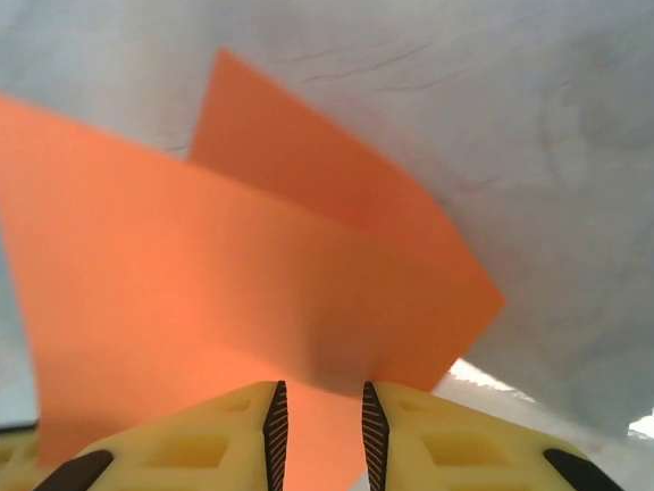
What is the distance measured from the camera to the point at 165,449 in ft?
0.220

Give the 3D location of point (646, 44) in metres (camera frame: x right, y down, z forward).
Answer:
(0.049, -0.031, 0.068)

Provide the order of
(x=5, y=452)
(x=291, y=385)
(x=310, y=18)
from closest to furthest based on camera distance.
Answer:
(x=310, y=18) < (x=291, y=385) < (x=5, y=452)

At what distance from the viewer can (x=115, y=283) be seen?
12.7 centimetres

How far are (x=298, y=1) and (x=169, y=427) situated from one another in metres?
0.089

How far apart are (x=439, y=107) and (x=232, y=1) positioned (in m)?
0.058

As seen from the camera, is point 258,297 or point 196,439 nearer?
point 196,439

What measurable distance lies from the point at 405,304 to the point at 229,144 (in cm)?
5.9

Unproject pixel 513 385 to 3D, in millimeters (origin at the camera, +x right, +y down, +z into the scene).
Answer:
(40, 30, 96)

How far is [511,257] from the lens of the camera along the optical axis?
3.49 inches

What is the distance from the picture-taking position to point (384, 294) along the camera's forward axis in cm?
10.0

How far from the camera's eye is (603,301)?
0.270 ft

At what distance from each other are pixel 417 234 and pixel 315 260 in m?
0.025

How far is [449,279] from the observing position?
0.093 meters

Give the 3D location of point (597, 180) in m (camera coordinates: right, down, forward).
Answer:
(0.047, -0.011, 0.077)

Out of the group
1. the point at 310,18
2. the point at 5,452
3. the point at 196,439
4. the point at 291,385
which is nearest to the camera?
the point at 196,439

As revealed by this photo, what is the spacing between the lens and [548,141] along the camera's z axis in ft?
0.260

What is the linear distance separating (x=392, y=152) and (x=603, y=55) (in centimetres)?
4.0

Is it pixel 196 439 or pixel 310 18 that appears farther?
pixel 310 18

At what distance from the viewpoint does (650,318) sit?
0.079 meters

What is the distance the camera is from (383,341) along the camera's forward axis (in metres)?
0.104
